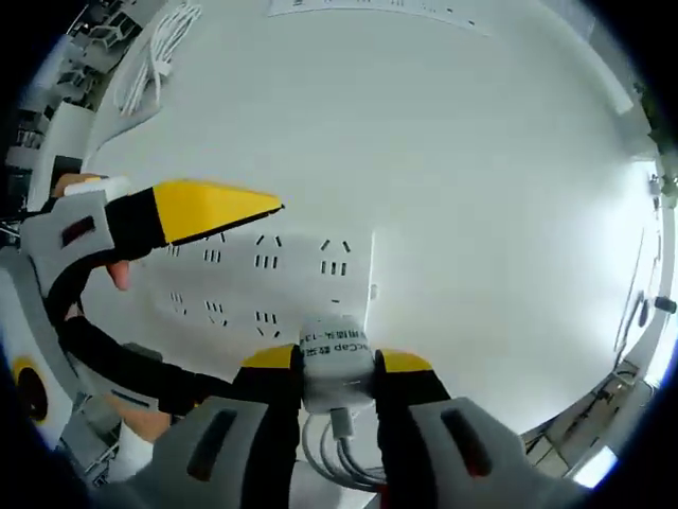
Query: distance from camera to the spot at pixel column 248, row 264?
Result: Roughly 15.3 cm.
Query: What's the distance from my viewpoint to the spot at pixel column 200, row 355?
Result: Roughly 18.9 cm.
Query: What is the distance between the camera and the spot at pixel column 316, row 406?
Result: Maybe 8.7 cm.
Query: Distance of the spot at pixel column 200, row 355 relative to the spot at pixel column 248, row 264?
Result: ~13.6 cm
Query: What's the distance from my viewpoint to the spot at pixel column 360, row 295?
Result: Depth: 15.1 cm.
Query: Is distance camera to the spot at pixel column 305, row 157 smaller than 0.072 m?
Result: nope
